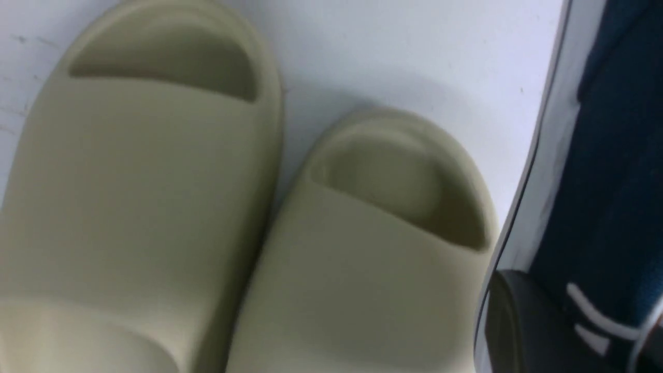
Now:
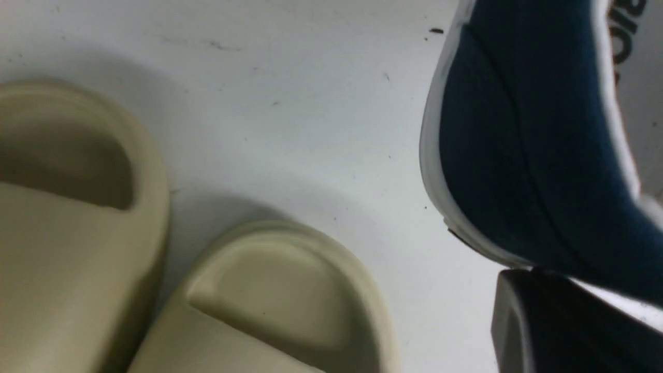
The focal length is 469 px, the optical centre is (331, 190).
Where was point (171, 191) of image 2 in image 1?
[283, 90]
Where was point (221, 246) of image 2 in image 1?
[335, 133]
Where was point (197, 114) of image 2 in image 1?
[299, 15]
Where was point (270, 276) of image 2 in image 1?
[378, 159]
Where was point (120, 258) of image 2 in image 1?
[255, 143]
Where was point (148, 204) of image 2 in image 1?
[269, 98]
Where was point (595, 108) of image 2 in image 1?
on the gripper
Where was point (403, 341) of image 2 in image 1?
[501, 218]
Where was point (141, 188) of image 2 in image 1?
[262, 83]
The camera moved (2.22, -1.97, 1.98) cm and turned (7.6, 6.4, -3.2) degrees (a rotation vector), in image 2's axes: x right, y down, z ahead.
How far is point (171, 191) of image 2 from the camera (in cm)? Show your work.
In image 1: (283, 90)
Lens distortion: small
Without the rotation = (283, 90) rotated by (-7.6, -6.4, 3.2) degrees = (235, 149)
Parallax in x = 235 - 171 = 64 px
Pixels from centre = 235 - 331 = -96 px
Depth = (focal length * move right - pixels from centre * move ahead) / parallax = (469 * 2.22 - (-96) * 1.98) / 64 = (1041.18 - (-190.08)) / 64 = 1231.26 / 64 = 19.2 cm
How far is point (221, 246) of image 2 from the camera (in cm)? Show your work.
In image 1: (335, 133)
Lens distortion: small
Without the rotation = (335, 133) rotated by (-7.6, -6.4, 3.2) degrees = (284, 194)
Parallax in x = 284 - 221 = 63 px
Pixels from centre = 284 - 331 = -47 px
Depth = (focal length * move right - pixels from centre * move ahead) / parallax = (469 * 2.22 - (-47) * 1.98) / 63 = (1041.18 - (-93.06)) / 63 = 1134.24 / 63 = 18.0 cm
